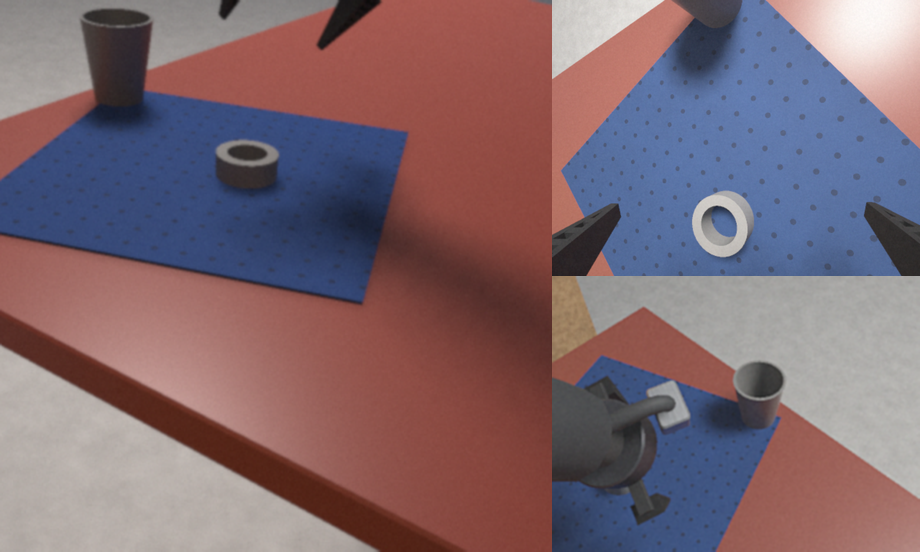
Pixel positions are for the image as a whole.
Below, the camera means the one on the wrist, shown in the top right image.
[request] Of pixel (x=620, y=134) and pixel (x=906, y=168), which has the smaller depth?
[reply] pixel (x=906, y=168)
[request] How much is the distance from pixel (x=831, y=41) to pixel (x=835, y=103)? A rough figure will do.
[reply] 5 cm
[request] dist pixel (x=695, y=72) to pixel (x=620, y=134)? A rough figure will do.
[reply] 11 cm
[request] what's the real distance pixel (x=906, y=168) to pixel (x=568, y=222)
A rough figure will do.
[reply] 35 cm
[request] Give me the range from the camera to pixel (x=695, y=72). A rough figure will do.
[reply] 22 cm
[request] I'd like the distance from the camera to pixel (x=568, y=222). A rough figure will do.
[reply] 27 cm
